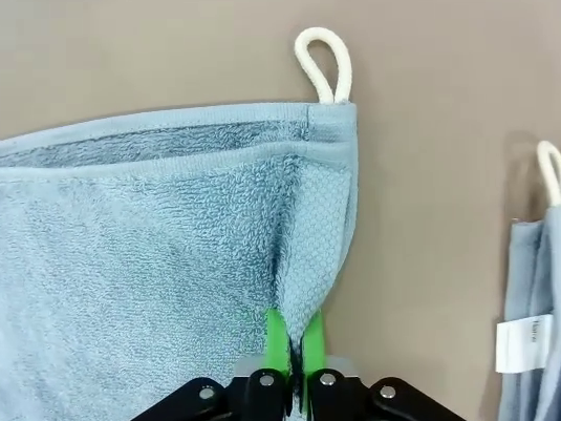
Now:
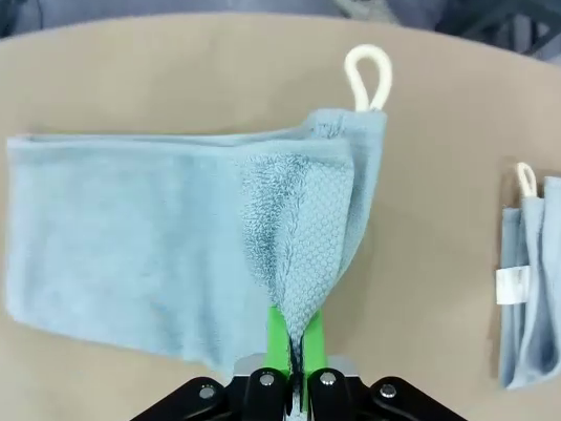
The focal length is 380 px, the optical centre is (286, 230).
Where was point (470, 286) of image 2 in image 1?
[454, 349]
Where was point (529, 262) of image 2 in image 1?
[552, 306]
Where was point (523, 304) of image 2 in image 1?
[538, 371]
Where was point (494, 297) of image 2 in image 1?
[492, 358]
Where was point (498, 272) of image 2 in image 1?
[500, 326]
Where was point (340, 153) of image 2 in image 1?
moved
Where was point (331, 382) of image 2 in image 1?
on the gripper
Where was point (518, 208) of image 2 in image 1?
[538, 221]
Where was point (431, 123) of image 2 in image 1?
[374, 76]
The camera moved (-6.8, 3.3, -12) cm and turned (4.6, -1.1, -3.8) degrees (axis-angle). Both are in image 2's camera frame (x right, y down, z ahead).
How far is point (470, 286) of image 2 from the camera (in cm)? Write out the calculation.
Match in image 1: (454, 349)
Lens distortion: too large to triangulate
Estimated depth ≈ 28.3 cm
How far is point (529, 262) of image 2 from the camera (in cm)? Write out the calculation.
Match in image 1: (552, 306)
Lens distortion: too large to triangulate
Estimated depth ≈ 26.7 cm
